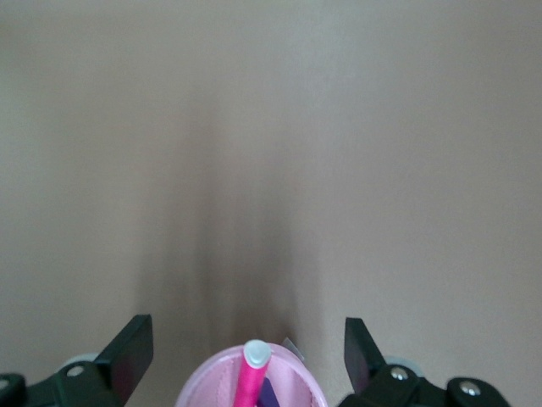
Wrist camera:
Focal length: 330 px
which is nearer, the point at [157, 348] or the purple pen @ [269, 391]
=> purple pen @ [269, 391]
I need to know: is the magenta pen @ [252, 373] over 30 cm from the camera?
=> Nope
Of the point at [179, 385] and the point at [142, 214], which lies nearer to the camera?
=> point at [179, 385]
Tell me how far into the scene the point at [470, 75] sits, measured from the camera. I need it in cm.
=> 36.9
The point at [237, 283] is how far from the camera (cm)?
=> 30.2
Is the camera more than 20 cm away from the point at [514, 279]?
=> Yep
